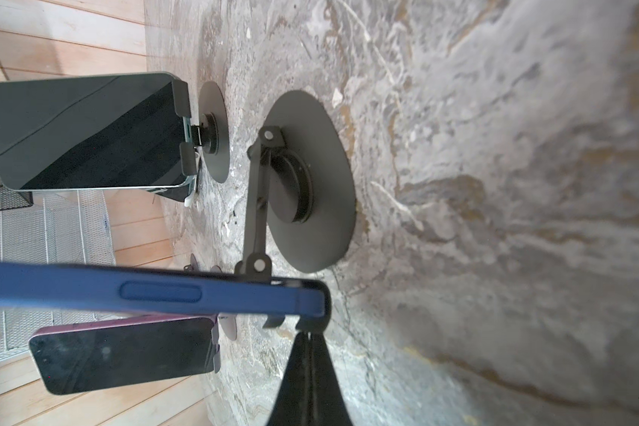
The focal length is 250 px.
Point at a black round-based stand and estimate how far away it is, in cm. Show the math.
Pixel: (311, 201)
Edges: (306, 93), (313, 272)
Span in pixels = √((313 − 306)² + (272 − 93)²) = 179 px
Actual span ≈ 8.0 cm
Distance from the camera = focal length × actual span ÷ span in pixels = 250 × 8.0 ÷ 179 = 11.2 cm
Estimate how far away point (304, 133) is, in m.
0.117
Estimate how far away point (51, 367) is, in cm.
21.7
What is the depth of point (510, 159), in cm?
5.6
